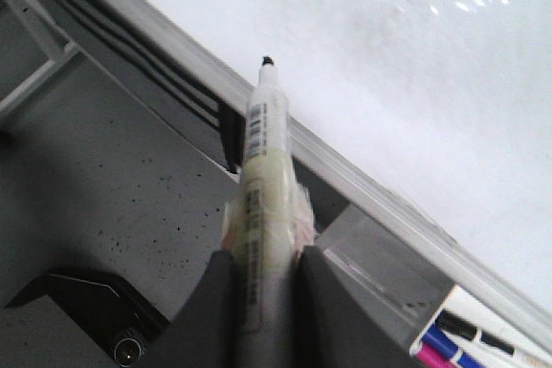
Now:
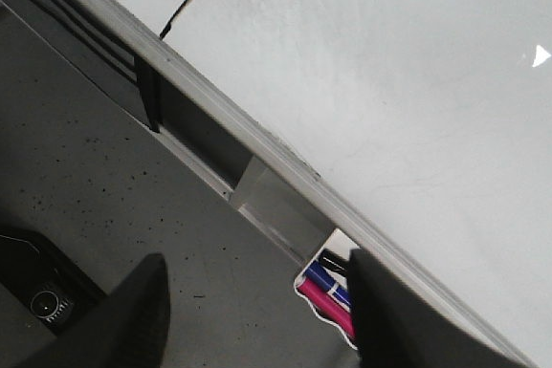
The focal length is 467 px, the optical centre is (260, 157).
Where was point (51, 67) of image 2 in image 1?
[125, 108]
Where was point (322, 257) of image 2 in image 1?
[441, 319]
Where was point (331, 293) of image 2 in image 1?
[455, 362]
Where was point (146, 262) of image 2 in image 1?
on the gripper
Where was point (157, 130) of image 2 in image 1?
[234, 171]
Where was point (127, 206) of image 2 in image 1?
[202, 245]
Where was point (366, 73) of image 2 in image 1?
[523, 122]
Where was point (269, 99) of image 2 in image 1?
[392, 155]
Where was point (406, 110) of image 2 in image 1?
out of view
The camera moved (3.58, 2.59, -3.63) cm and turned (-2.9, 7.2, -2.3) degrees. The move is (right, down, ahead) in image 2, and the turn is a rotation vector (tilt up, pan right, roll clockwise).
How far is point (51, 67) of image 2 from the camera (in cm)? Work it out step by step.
Same point in image 1: (125, 108)
Lens distortion: small
With the camera's turn undone = (125, 108) rotated by (2.9, -7.2, 2.3) degrees = (60, 74)
Shift in x = 60 − 51 = 9 px, too small to triangulate
Estimated depth ≈ 118.2 cm
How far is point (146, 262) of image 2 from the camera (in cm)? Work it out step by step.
Same point in image 1: it moves with the camera, so can't triangulate
Estimated depth ≈ 10.6 cm
